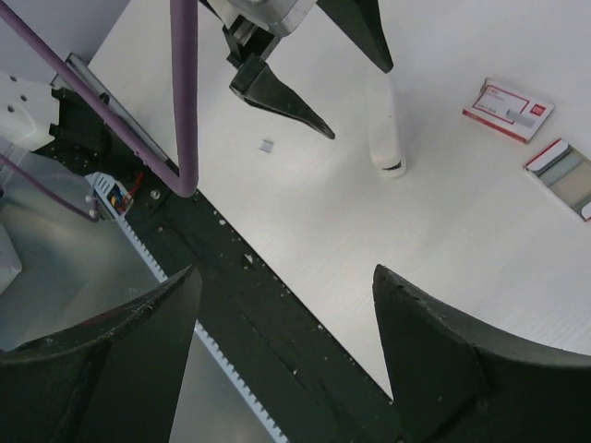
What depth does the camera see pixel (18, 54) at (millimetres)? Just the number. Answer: 643
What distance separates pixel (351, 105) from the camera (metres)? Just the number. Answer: 0.421
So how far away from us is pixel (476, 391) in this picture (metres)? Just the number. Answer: 0.067
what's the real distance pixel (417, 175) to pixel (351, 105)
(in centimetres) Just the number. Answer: 11.6
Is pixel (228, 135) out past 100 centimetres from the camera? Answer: no
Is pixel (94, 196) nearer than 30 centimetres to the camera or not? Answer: no
